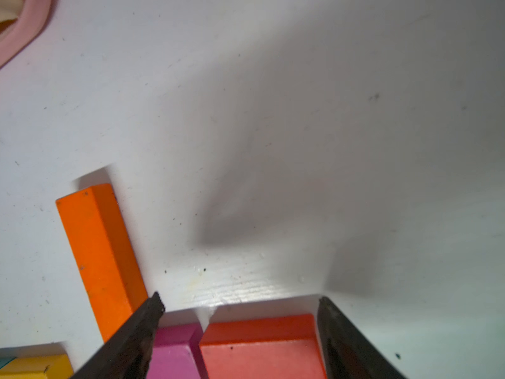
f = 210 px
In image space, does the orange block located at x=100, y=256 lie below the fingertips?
no
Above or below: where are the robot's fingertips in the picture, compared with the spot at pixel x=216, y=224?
below
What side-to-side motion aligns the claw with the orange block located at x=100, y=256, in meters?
0.076 m to the left
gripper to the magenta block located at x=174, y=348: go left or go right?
left
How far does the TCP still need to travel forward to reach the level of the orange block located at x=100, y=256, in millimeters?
28 mm
